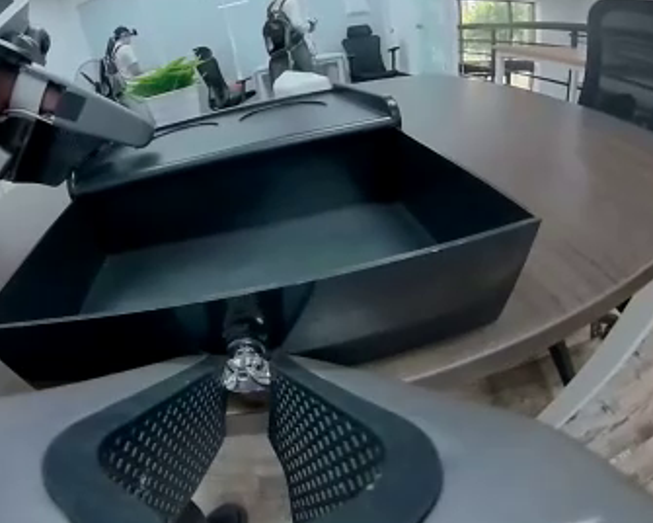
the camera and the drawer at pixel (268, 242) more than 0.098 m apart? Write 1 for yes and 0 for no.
1
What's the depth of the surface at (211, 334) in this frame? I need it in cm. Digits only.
11.0
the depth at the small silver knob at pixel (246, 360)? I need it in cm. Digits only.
10.5
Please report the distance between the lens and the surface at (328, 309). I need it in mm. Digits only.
106
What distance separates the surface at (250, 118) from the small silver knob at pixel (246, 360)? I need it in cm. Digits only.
21.9
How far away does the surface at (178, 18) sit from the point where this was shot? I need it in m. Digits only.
2.650
